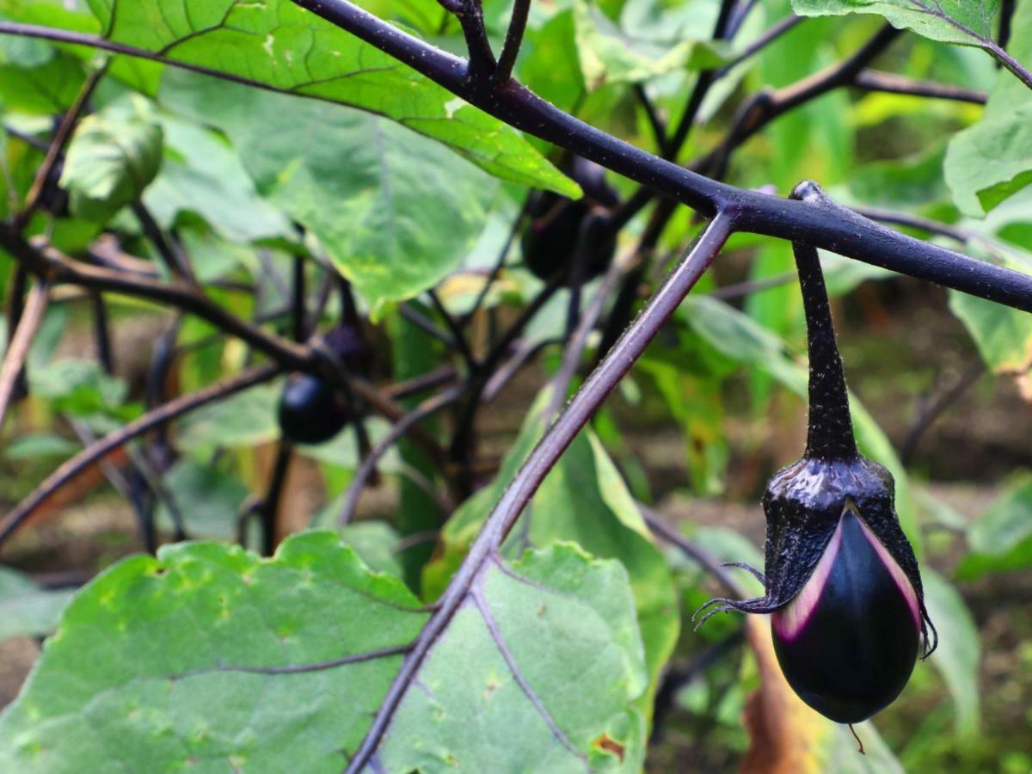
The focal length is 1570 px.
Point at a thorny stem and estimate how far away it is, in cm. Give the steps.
Location: (822, 366)
Edges: (806, 244), (835, 457)
Apparent size = √((835 - 806)² + (457 - 244)²) = 215 px
Real size ≈ 6.0 cm
Depth = focal length × real size / apparent size = 1570 × 6.0 / 215 = 43.8 cm
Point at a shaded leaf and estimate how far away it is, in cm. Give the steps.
Location: (353, 172)
Edges: (167, 76), (468, 249)
Apparent size = √((468 - 167)² + (249 - 76)²) = 347 px
Real size ≈ 13.3 cm
Depth = focal length × real size / apparent size = 1570 × 13.3 / 347 = 60.2 cm
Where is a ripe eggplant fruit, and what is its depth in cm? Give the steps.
Location: (835, 550)
Edges: (801, 244), (851, 719)
Apparent size = √((851 - 801)² + (719 - 244)²) = 478 px
Real size ≈ 13.2 cm
Depth = focal length × real size / apparent size = 1570 × 13.2 / 478 = 43.4 cm
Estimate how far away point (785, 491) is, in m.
0.448
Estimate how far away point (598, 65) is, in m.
0.651
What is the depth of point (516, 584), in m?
0.477
